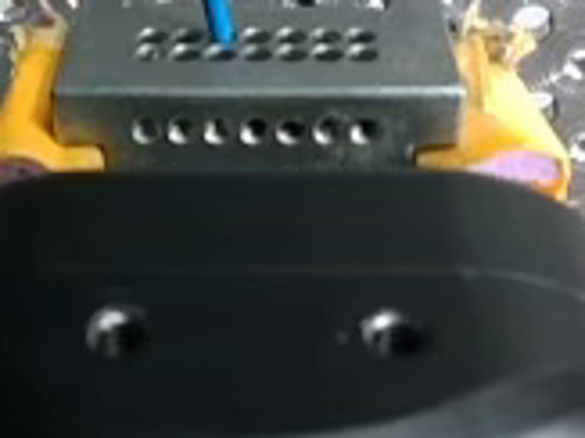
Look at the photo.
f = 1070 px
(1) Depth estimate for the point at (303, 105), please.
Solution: Depth: 4.9 in.
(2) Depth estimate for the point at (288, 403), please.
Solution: Depth: 2.8 in.
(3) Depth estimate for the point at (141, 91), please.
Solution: Depth: 4.9 in.
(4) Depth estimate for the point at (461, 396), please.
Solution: Depth: 2.8 in.
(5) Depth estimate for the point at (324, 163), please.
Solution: Depth: 5.1 in.
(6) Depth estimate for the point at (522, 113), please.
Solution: Depth: 5.2 in.
